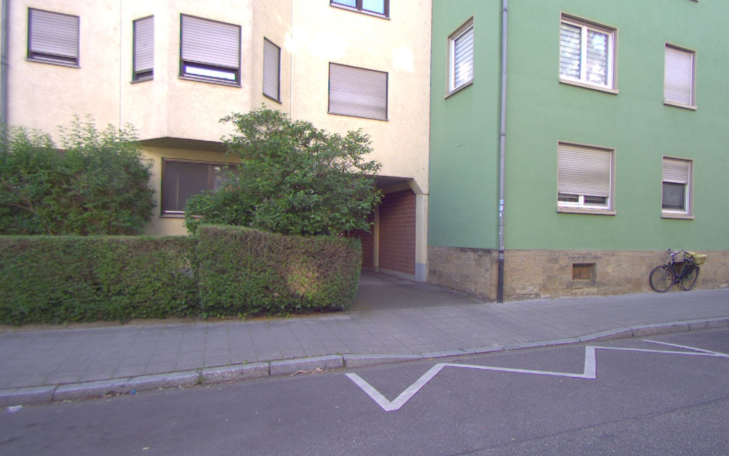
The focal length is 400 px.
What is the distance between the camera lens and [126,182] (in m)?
7.63

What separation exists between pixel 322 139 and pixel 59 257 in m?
4.52

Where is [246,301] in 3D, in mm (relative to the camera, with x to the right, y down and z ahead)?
(-1960, 1169, 6768)

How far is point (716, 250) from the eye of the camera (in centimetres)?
1178

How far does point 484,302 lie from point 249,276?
4.88m

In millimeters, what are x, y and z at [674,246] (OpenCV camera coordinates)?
(8752, 503, 11119)

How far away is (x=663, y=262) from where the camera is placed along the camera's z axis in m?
10.7

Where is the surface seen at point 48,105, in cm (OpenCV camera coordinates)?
(-651, -243, 862)

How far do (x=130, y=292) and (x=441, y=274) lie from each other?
710cm

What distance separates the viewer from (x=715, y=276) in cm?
1171

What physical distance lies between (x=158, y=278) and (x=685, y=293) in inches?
469

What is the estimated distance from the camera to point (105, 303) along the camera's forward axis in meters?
6.26

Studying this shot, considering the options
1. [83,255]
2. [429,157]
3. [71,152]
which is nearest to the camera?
[83,255]

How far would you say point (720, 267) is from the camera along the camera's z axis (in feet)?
38.8

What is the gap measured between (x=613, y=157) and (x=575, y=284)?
11.0 ft

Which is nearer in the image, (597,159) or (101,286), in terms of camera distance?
(101,286)

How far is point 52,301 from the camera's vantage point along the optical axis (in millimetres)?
6230

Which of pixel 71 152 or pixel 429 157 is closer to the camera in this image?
pixel 71 152

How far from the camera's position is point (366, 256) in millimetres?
15557

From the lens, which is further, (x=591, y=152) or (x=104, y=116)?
(x=591, y=152)

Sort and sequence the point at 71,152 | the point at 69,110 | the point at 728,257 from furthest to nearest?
1. the point at 728,257
2. the point at 69,110
3. the point at 71,152

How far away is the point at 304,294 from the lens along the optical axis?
7.00 metres

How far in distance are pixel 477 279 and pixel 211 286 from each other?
5.76 metres
